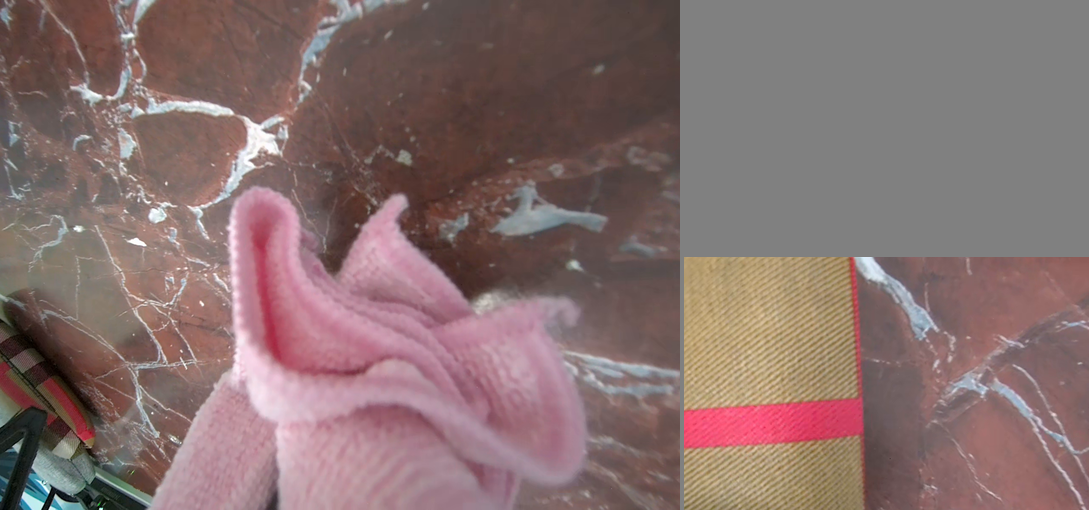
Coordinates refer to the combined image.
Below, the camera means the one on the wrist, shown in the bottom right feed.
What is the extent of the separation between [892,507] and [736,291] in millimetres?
97

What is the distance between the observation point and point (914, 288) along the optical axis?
13.4 centimetres

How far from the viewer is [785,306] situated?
79 millimetres

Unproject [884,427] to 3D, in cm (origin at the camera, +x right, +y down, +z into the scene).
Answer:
(-0.2, 1.7, 12.9)

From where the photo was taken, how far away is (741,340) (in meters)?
0.074

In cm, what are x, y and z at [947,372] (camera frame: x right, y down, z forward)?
(2.2, -0.3, 14.0)

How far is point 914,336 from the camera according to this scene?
0.440 ft

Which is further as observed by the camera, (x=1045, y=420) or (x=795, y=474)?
(x=1045, y=420)

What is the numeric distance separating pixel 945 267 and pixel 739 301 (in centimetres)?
8.9

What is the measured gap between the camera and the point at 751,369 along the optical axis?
0.244 feet

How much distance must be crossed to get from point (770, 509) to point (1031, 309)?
129mm

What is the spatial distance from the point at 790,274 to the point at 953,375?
8.1cm

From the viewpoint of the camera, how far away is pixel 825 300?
8.4cm

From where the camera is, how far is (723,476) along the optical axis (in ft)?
0.234

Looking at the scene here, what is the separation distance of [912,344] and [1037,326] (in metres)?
0.054

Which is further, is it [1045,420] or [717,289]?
[1045,420]

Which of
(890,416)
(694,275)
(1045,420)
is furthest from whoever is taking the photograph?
(1045,420)

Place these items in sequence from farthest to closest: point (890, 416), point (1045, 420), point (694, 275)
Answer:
point (1045, 420) → point (890, 416) → point (694, 275)

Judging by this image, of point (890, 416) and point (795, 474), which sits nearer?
point (795, 474)

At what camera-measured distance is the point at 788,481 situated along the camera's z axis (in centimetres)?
7.6

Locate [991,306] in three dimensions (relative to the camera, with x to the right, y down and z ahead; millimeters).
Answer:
(38, -28, 147)

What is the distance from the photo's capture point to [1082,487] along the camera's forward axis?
0.164m

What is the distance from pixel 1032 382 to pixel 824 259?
105 millimetres
